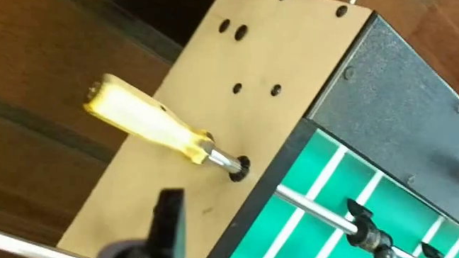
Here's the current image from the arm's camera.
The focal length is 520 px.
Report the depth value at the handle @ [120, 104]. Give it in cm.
43.2
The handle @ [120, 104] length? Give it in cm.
12.8
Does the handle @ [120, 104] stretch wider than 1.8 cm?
yes
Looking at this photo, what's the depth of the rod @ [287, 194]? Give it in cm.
56.2
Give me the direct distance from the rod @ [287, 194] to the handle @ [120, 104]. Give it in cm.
21.9
